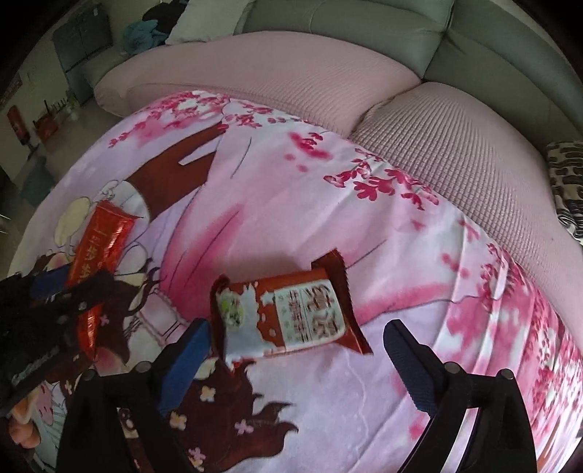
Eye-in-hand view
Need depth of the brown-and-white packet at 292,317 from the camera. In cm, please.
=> Around 10.9 centimetres
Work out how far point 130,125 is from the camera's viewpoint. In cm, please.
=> Around 20.7 centimetres
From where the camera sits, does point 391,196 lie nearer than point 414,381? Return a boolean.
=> False
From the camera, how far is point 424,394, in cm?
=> Around 6.4 centimetres
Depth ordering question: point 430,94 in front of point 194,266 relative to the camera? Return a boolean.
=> False
